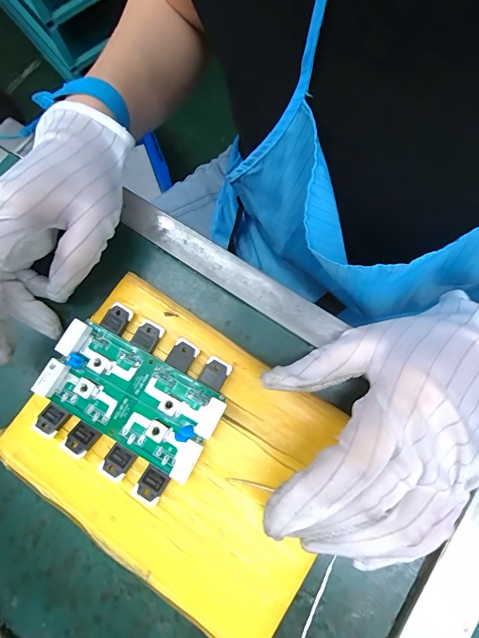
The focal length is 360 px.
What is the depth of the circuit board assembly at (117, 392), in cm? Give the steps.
Endpoints: (50, 359), (202, 449)
Physical size ~ 10.8 cm
Size in the image = sqrt((202 - 50)**2 + (449 - 359)**2) = 177 px
Depth = focal length * physical size / size in the image = 360 * 10.8 / 177 = 22.0 cm
